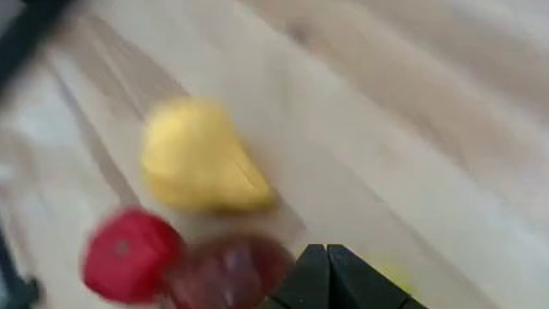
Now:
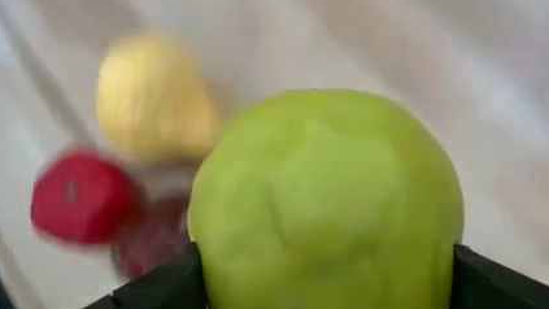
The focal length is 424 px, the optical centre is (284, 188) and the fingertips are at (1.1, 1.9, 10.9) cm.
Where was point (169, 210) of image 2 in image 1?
[213, 251]
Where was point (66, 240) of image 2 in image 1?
[115, 295]
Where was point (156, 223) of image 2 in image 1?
[201, 265]
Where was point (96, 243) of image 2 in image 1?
[145, 297]
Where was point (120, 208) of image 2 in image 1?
[165, 257]
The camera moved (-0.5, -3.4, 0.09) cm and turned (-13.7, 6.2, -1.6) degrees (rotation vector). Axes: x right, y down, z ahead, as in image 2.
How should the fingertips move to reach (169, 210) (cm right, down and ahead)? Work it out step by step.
Match in image 1: (213, 251)
Lens distortion: small
Corrected for the turn = (213, 251) rotated by (13.7, -6.2, 1.6) degrees = (165, 147)
Parallax in y = 147 - 210 = -63 px
Pixels from centre = 147 - 188 = -41 px
Depth = (focal length · move down - pixels from centre · move ahead) / parallax = (424 · (-3.4) - (-41) · 0.09) / (-63) = (-1441.6 - (-3.69)) / (-63) = -1437.91 / (-63) = 22.8 cm
Right of the camera = (x - centre x) · depth / focal length = (169 - 284) · 22.8 / 424 = -6.2 cm
Down from the camera = (y - centre y) · depth / focal length = (210 - 188) · 22.8 / 424 = 1.2 cm
From the fingertips = (right, down, depth) - fingertips = (-6.2, 1.2, 22.8) - (1.1, 1.9, 10.9) = (-7.3, -0.7, 11.9) cm
Is that point where the fingertips would close? no
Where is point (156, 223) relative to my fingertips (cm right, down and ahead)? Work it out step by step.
Match in image 1: (201, 265)
Lens distortion: small
Corrected for the turn = (201, 265) rotated by (13.7, -6.2, 1.6) degrees = (153, 160)
Parallax in y = 160 - 223 = -63 px
Pixels from centre = 160 - 188 = -28 px
Depth = (focal length · move down - pixels from centre · move ahead) / parallax = (424 · (-3.4) - (-28) · 0.09) / (-63) = (-1441.6 - (-2.52)) / (-63) = -1439.08 / (-63) = 22.8 cm
Right of the camera = (x - centre x) · depth / focal length = (156 - 284) · 22.8 / 424 = -6.9 cm
Down from the camera = (y - centre y) · depth / focal length = (223 - 188) · 22.8 / 424 = 1.9 cm
From the fingertips = (right, down, depth) - fingertips = (-6.9, 1.9, 22.8) - (1.1, 1.9, 10.9) = (-8.0, 0.0, 11.9) cm
Is that point where the fingertips would close? no
